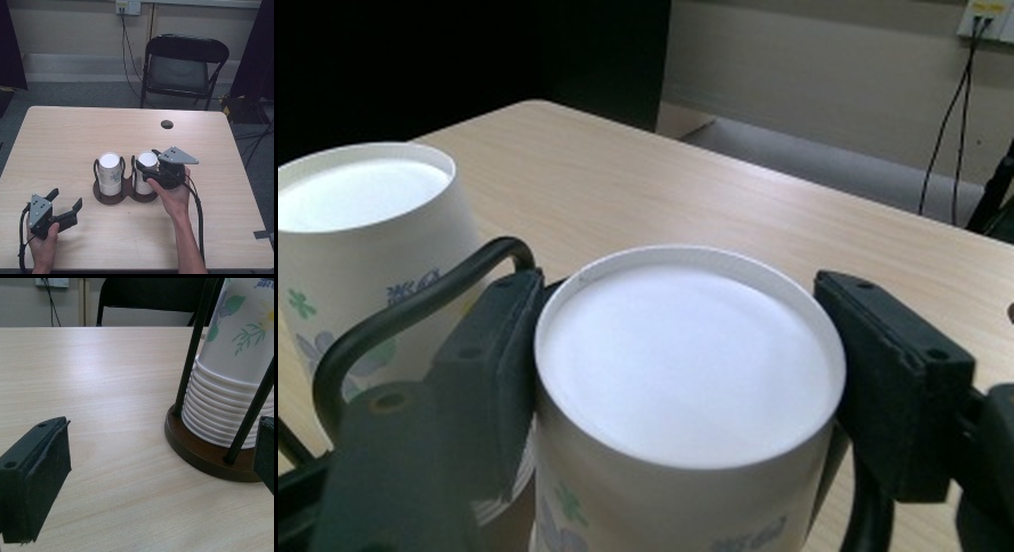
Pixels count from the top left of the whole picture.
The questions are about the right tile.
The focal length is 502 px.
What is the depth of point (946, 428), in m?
0.07
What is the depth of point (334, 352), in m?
0.11
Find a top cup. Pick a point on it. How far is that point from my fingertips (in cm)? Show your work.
Where the fingertips would meet: at (673, 304), depth: about 11.2 cm
Top cup: at (688, 389), depth: about 7.7 cm
Forward = object depth - fingertip depth = 7.7 - 11.2 = -3.5 cm
Right of the fingertips: about 0.0 cm
Down from the fingertips: about 1.1 cm
Total distance = sqrt(forward^2 + right^2 + down^2) = sqrt((-3.5)^2 + 0.0^2 + 1.1^2) = 3.7 cm
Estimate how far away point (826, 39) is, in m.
1.30
